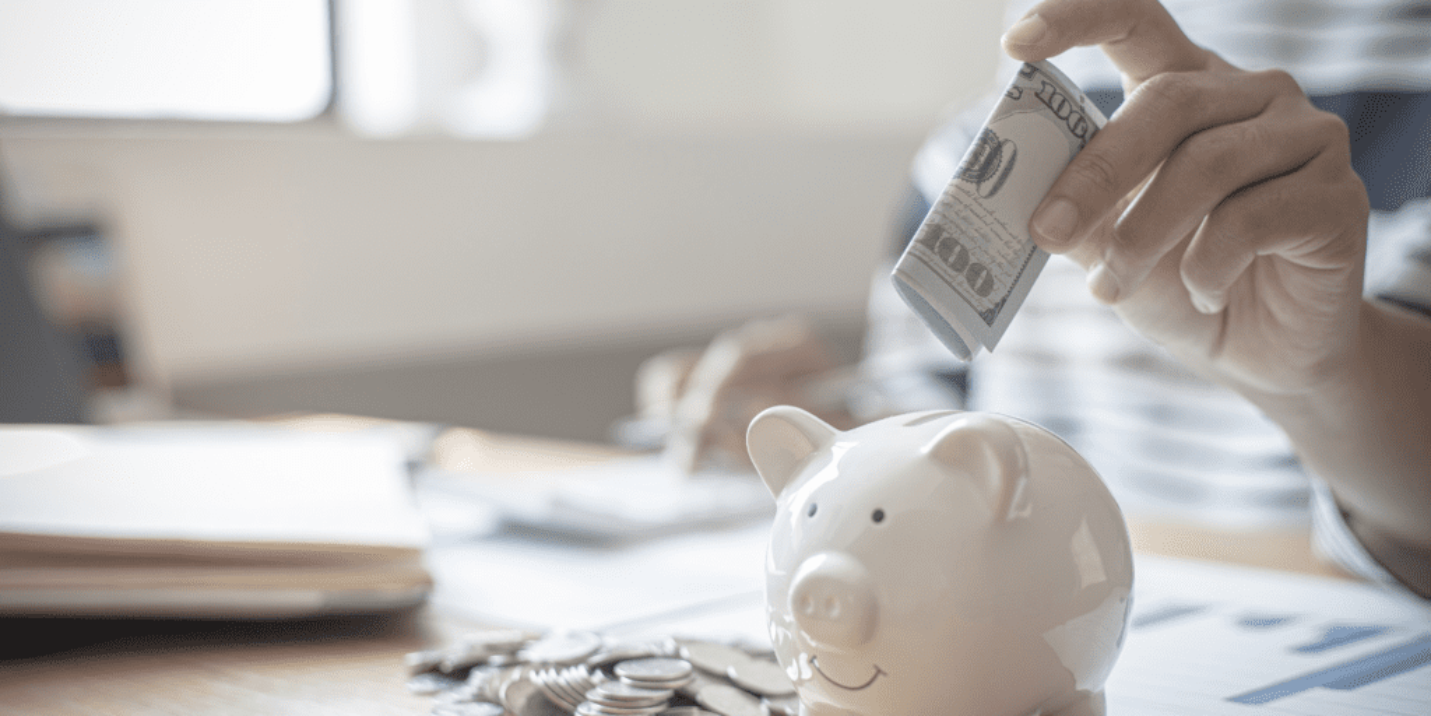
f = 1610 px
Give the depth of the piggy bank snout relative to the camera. 333 mm
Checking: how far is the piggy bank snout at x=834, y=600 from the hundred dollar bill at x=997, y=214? 101 mm
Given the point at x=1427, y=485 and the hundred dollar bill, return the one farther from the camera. the point at x=1427, y=485
